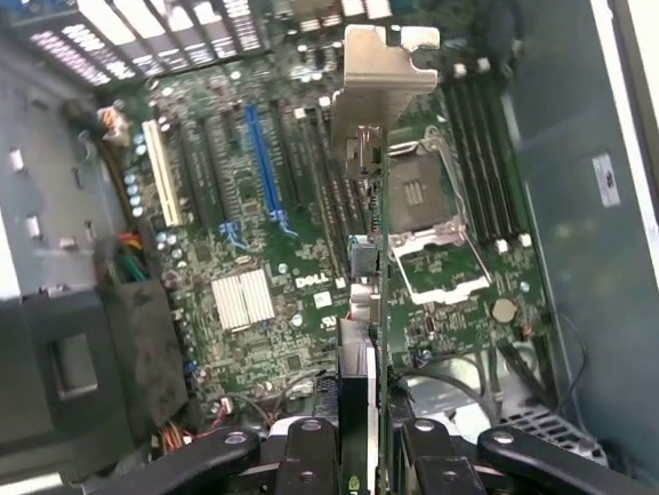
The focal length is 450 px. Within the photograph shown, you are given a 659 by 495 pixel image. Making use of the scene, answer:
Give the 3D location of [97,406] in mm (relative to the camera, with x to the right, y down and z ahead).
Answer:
(-127, 87, 246)

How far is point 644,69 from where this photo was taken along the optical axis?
0.754 feet

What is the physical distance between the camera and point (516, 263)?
1.237 feet

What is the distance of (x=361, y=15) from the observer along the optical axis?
1.165 feet

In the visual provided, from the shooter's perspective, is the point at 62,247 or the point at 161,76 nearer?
the point at 62,247

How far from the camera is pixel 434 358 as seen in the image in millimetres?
374

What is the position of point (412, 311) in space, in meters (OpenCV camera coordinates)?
(0.070, 0.054, 0.375)

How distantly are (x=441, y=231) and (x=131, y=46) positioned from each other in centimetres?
27.1

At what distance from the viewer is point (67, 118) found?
1.038ft

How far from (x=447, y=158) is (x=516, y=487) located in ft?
1.030

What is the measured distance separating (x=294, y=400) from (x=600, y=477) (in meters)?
0.314

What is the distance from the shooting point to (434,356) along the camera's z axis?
1.230 feet

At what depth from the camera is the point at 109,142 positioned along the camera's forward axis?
0.359m

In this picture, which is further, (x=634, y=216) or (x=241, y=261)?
(x=241, y=261)

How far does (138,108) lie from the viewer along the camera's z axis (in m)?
0.376

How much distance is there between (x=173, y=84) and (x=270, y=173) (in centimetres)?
11.2

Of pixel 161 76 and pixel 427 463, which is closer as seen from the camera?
pixel 427 463
